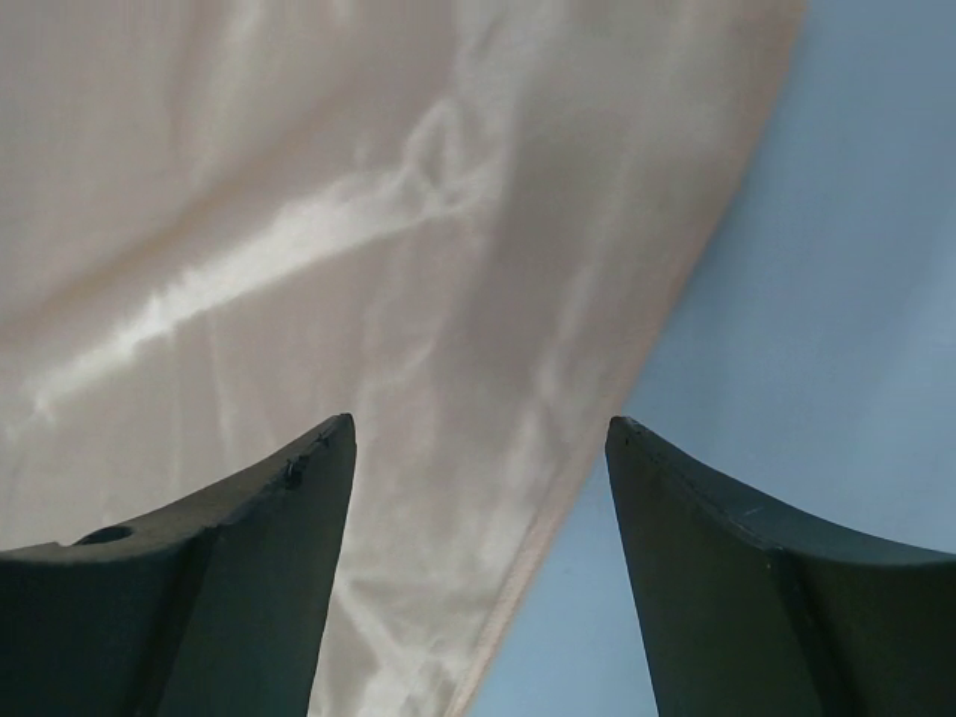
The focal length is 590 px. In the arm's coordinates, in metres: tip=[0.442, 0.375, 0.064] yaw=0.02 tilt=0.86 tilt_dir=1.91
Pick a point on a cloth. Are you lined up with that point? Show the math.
Cloth: pixel (426, 217)
Going straight down, the gripper lands at: (530, 402)
Offset right in the picture ≈ -0.036 m
Offset up in the picture ≈ 0.061 m
Picture right, in the arm's axes = (cos(yaw), sin(yaw)) = (cos(0.02), sin(0.02)) = (1.000, 0.020)
Picture up, in the arm's axes = (-sin(yaw), cos(yaw)) = (-0.020, 1.000)
Move = offset right · picture right + offset up · picture up = -0.036 · (1.000, 0.020) + 0.061 · (-0.020, 1.000) = (-0.037, 0.060) m
Target = tip + move = (0.442, 0.375) + (-0.037, 0.060) = (0.405, 0.435) m
Distance to move = √((-0.037)² + 0.060²) = 0.070 m
Lined up (within 0.02 m)? 0.070 ≥ 0.02, so no
